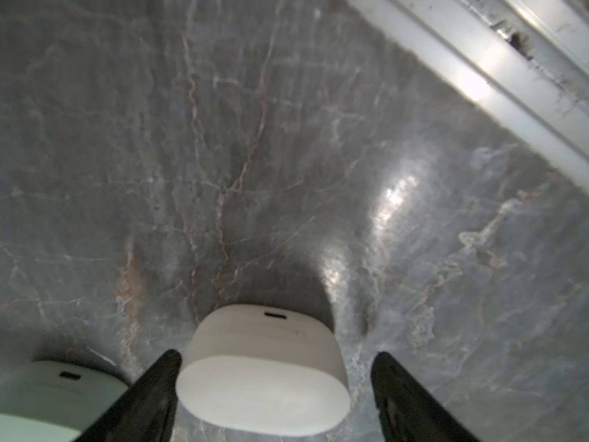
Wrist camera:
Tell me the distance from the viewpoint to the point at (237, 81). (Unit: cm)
6 centimeters from the camera.
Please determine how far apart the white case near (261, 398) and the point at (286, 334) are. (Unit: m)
Roughly 0.02 meters in a straight line.
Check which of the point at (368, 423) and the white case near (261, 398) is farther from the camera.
The point at (368, 423), by depth.
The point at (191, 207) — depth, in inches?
The point at (191, 207) sits about 3 inches away.
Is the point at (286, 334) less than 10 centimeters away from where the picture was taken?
Yep.
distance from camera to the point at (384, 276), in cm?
Around 9 centimeters.
